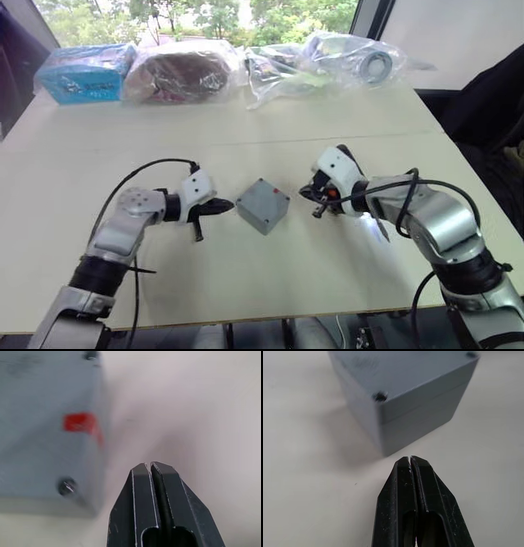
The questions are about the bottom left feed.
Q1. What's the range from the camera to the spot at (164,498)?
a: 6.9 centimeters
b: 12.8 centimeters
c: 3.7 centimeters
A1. a: 6.9 centimeters

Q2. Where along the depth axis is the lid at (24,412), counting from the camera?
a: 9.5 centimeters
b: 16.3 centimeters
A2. a: 9.5 centimeters

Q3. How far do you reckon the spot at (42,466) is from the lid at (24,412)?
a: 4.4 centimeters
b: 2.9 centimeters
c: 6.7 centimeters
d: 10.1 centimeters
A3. b: 2.9 centimeters

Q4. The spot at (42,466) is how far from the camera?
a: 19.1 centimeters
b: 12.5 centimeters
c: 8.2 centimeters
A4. c: 8.2 centimeters

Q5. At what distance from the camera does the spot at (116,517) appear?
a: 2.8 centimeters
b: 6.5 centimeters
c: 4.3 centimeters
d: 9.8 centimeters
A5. b: 6.5 centimeters

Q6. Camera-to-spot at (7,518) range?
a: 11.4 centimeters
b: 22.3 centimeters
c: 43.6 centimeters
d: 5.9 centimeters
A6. a: 11.4 centimeters

